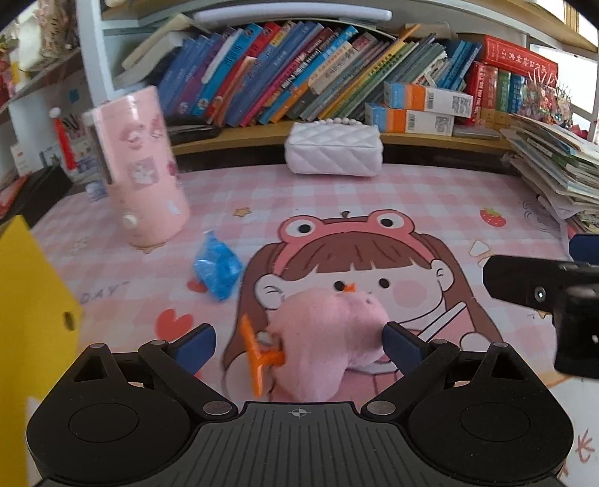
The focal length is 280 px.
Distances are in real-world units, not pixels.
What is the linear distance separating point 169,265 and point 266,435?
237 mm

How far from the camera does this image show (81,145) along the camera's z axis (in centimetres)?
52.0

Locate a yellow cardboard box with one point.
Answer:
(30, 300)

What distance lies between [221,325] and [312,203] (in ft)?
0.58

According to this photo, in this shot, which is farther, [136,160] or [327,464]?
[136,160]

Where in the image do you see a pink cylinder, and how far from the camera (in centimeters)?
(142, 172), 22.8 centimeters

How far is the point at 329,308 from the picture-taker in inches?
5.75

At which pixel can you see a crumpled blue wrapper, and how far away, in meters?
(218, 268), 0.211 meters

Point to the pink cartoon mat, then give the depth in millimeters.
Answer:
[374, 195], 324 millimeters

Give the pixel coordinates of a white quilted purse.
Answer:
(333, 150)

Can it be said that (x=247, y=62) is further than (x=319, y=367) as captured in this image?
Yes

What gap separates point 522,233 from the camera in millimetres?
259

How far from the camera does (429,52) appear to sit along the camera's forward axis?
0.34 meters

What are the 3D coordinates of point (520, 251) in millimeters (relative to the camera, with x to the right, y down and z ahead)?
(241, -8, 237)

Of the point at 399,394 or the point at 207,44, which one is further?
the point at 207,44

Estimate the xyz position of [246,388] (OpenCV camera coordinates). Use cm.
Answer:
(-3.5, 8.3, 16.2)

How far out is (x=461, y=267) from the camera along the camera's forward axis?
0.749 ft

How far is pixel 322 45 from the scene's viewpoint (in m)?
0.35

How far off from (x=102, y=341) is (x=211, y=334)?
0.451 ft

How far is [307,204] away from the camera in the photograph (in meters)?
0.32

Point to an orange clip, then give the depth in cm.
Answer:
[255,356], 13.8 cm

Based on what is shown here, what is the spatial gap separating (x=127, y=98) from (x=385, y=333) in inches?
10.78

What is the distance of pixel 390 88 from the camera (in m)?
0.35
